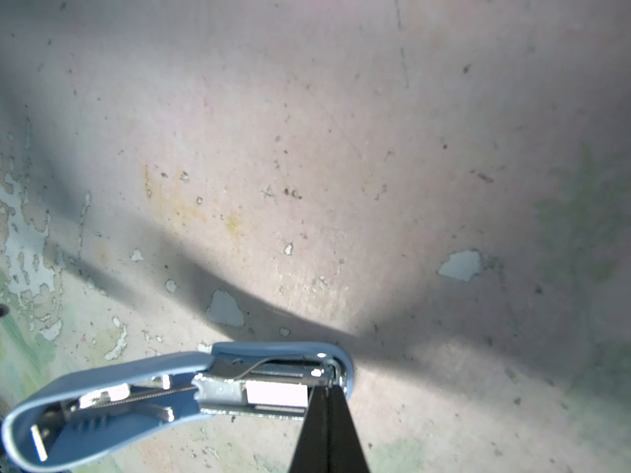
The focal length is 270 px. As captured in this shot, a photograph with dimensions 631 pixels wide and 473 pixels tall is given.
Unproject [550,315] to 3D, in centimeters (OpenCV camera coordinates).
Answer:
(7.0, 2.2, 7.6)

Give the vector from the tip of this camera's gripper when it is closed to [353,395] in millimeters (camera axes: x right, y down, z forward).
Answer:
(14, 9, 17)

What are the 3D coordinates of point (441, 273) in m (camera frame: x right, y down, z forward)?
(0.041, 0.011, 0.085)

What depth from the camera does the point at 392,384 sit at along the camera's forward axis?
10.1 centimetres

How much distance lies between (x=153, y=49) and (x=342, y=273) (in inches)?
4.14

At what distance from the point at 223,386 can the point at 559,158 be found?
12.1 cm

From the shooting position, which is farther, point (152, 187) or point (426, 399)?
point (152, 187)

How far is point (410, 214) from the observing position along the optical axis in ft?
0.276

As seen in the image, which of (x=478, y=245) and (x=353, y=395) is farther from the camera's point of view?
(x=353, y=395)

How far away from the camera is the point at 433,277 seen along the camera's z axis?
0.283 ft

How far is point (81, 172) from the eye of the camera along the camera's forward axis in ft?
0.446

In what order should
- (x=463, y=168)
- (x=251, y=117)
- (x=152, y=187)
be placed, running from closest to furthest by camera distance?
(x=463, y=168) → (x=251, y=117) → (x=152, y=187)

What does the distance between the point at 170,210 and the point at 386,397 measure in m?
0.118

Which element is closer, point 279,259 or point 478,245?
point 478,245

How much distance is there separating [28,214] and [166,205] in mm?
110

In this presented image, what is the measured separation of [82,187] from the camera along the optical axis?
13.9cm

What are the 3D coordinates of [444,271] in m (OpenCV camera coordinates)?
(0.042, 0.011, 0.084)

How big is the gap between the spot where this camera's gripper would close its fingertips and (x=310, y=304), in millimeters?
32

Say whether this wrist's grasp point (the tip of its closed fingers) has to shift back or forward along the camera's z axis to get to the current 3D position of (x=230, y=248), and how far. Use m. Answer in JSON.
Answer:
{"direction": "forward", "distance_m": 0.022}

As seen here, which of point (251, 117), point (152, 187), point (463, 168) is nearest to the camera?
point (463, 168)

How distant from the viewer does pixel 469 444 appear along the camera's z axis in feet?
0.314

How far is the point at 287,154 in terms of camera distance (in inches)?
3.71

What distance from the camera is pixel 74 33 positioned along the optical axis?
0.379 ft

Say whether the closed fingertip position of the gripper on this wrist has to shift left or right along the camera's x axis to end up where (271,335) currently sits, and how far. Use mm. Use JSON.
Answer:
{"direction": "left", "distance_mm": 21}

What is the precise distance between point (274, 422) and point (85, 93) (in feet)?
0.546

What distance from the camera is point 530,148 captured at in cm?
6.9

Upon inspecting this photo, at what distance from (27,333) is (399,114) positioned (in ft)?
0.955
